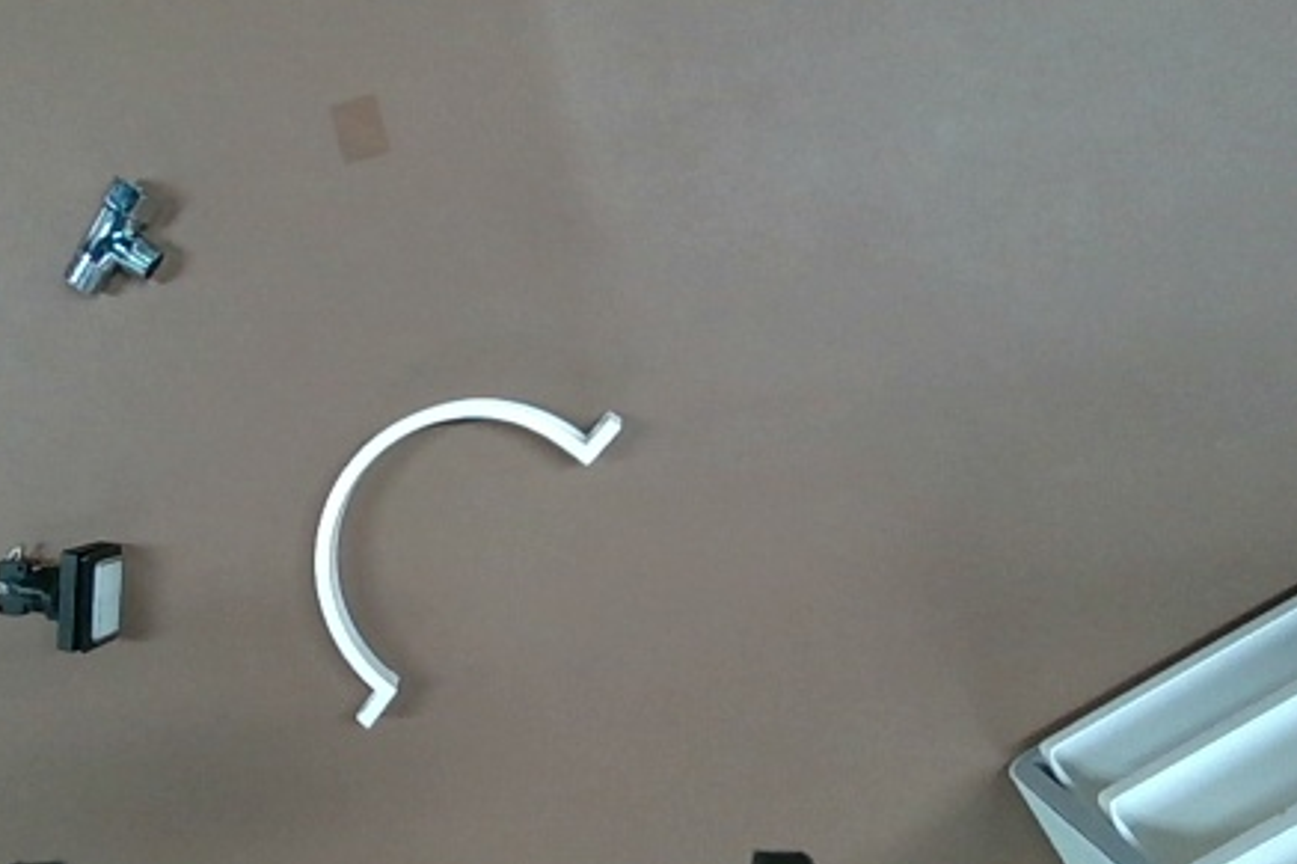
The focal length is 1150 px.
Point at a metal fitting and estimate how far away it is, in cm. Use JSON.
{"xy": [114, 247], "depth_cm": 55.9}
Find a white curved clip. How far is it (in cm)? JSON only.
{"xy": [470, 411], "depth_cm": 57.0}
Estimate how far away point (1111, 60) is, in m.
0.556
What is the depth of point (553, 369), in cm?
57.4
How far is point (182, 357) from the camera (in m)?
0.577
